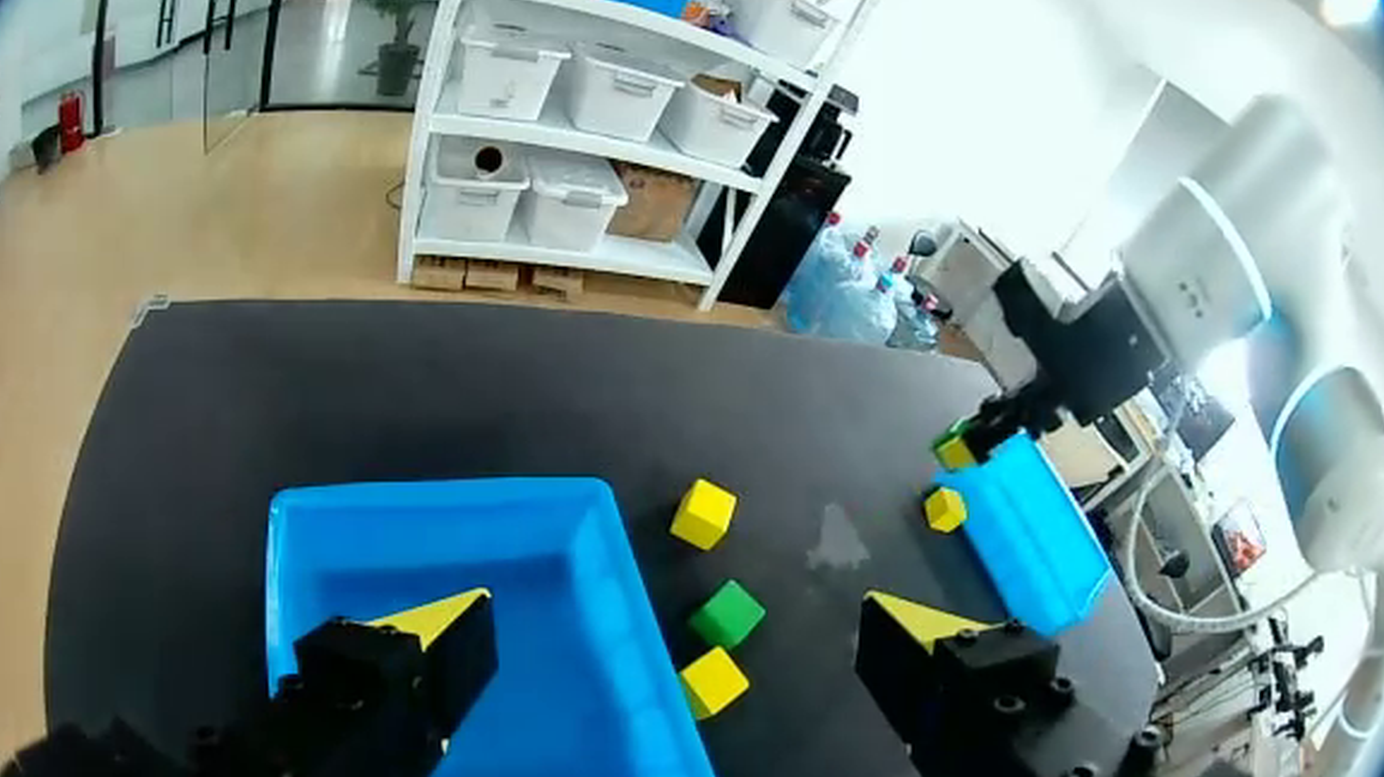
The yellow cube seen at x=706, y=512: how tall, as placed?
The yellow cube seen at x=706, y=512 stands 0.029 m high.
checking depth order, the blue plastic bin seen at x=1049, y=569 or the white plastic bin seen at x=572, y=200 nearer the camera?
Of the blue plastic bin seen at x=1049, y=569 and the white plastic bin seen at x=572, y=200, the shallower in depth is the blue plastic bin.
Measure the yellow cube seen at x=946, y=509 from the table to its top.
The yellow cube seen at x=946, y=509 rises 0.030 m from the table.
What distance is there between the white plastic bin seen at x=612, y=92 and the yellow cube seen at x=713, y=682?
A straight line from the white plastic bin seen at x=612, y=92 to the yellow cube seen at x=713, y=682 would be 1.390 m long.
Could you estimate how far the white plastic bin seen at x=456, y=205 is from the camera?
In this image, the depth of the white plastic bin seen at x=456, y=205 is roughly 1.269 m.
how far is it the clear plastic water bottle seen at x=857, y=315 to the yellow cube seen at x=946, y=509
Measured in 3D, the distance from the clear plastic water bottle seen at x=857, y=315 to the yellow cube seen at x=946, y=509 is 1.464 m.
